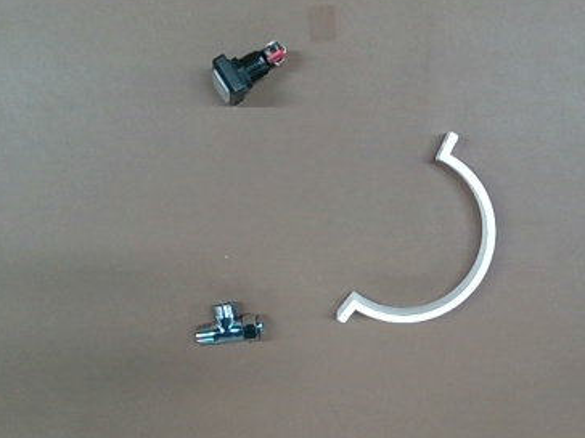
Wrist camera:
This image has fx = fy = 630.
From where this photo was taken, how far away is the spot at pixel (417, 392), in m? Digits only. 0.58
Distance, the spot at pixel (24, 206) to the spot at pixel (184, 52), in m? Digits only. 0.20
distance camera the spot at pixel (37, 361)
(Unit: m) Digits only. 0.60
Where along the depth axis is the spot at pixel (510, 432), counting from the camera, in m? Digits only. 0.57
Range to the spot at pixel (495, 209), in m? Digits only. 0.56
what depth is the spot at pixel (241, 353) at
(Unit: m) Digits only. 0.59
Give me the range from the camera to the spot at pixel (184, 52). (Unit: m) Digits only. 0.57
